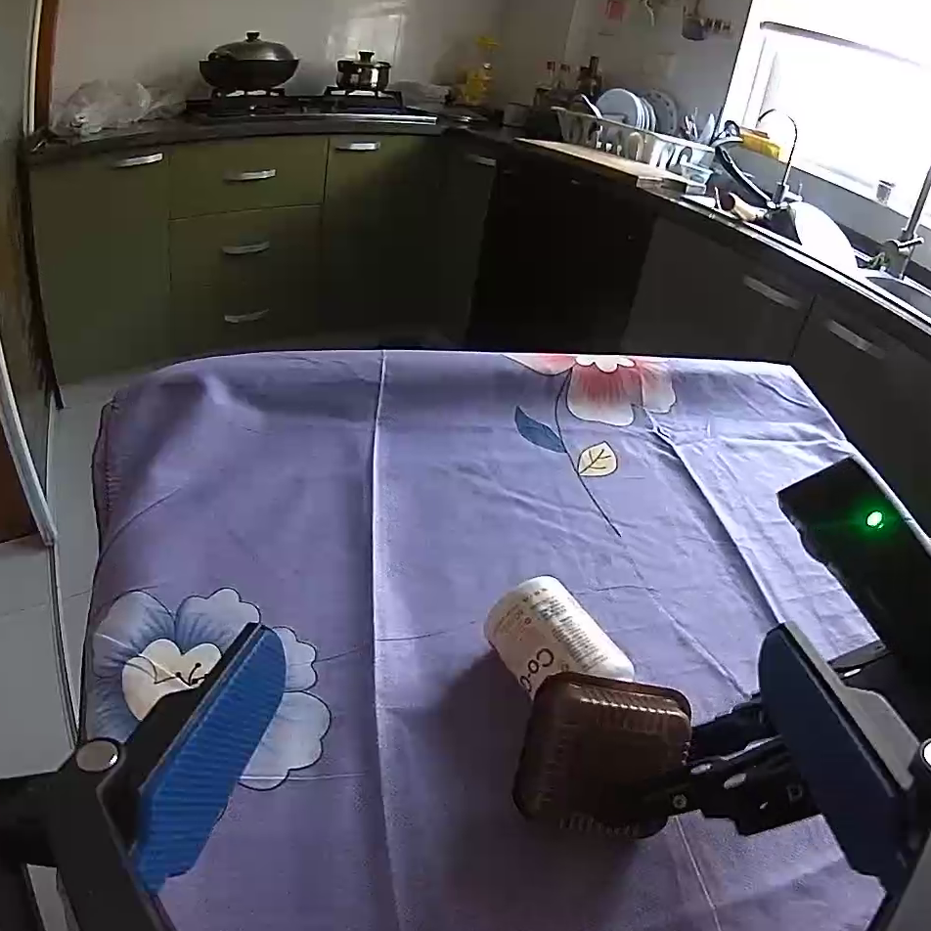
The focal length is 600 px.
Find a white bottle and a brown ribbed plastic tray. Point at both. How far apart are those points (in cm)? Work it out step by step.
White bottle: at (558, 635), depth ~ 26.2 cm
Brown ribbed plastic tray: at (604, 758), depth ~ 21.3 cm
Gap across the image ~ 4.1 cm
Depth gap = 26.2 - 21.3 = 4.9 cm
Straight-line distance = sqrt(gap across the image**2 + depth gap**2) = sqrt(4.1**2 + 4.9**2) = 6.4 cm
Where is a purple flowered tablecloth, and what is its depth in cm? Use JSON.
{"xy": [427, 511], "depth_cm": 37.4}
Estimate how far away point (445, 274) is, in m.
1.874
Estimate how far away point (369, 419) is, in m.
0.438
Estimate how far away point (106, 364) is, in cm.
145.7
